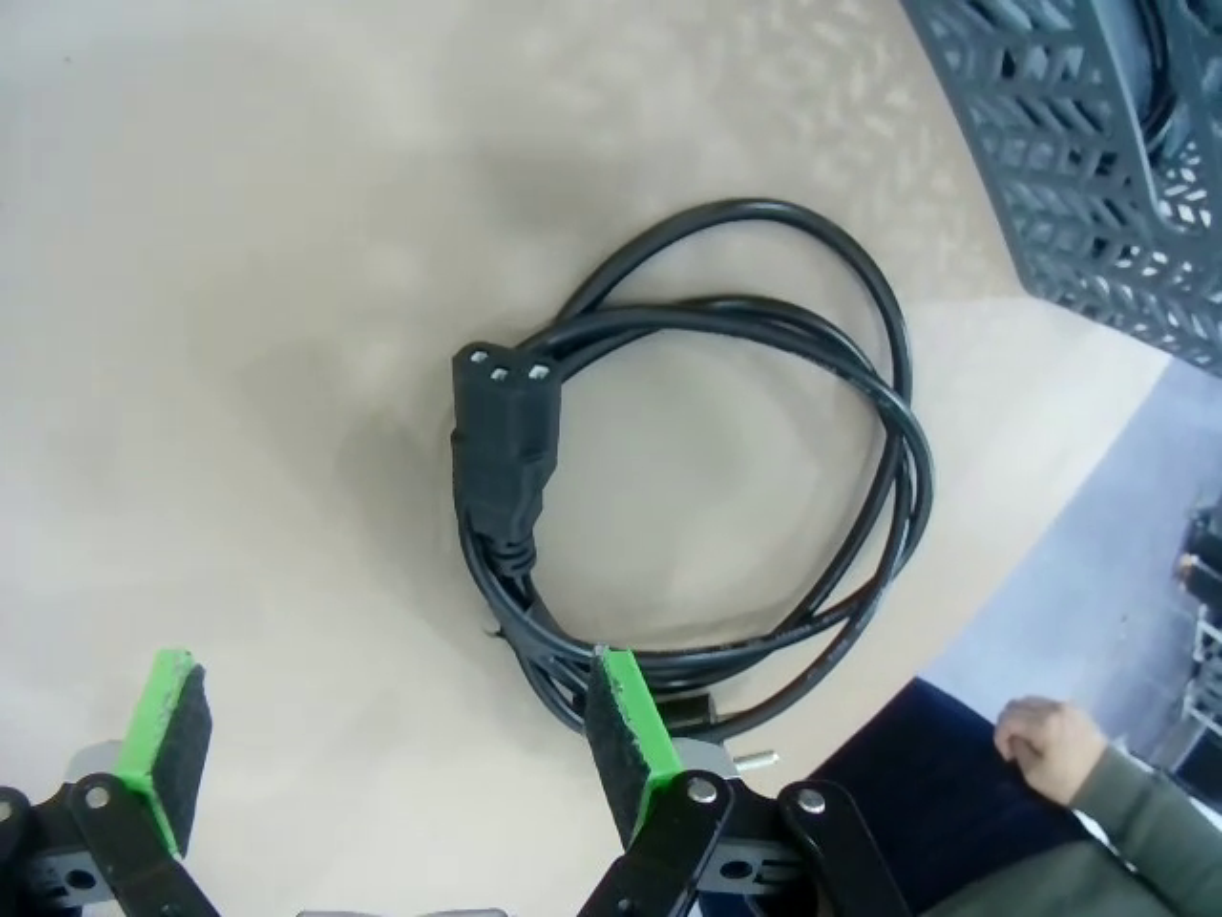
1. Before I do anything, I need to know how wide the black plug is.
23 mm
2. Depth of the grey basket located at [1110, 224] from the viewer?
164 mm
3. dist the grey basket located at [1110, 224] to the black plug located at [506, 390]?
185 mm
